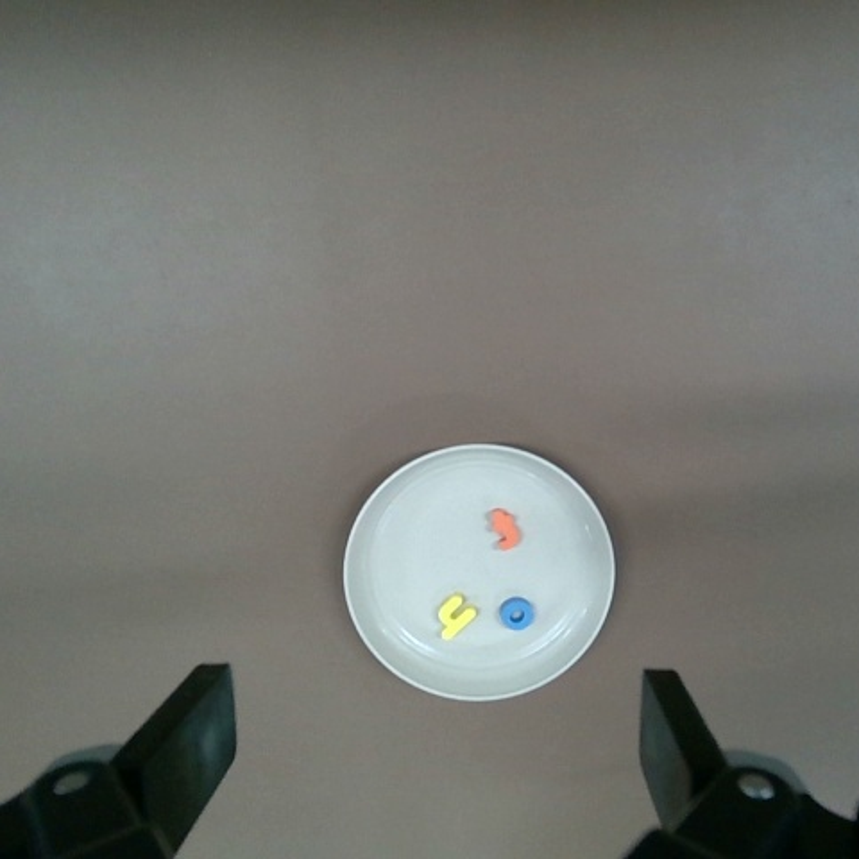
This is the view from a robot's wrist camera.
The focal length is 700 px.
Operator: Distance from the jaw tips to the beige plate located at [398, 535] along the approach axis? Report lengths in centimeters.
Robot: 35.2
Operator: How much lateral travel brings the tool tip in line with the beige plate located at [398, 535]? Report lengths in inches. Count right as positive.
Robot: -2.1
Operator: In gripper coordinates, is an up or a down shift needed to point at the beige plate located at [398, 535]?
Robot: down
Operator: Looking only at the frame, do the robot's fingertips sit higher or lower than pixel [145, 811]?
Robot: higher
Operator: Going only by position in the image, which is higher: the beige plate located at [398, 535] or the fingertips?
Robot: the beige plate located at [398, 535]
